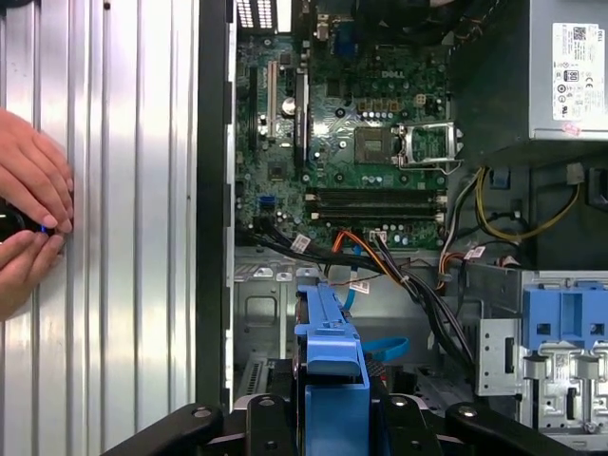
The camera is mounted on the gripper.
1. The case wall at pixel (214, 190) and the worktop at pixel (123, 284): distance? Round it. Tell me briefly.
Estimated: 24 centimeters.
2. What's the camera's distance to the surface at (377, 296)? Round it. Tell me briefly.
Approximately 45 centimeters.
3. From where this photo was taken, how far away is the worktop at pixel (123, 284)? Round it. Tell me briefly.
Its depth is about 44 centimeters.
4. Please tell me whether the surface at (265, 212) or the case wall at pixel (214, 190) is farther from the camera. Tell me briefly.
I'd go with the surface at (265, 212).
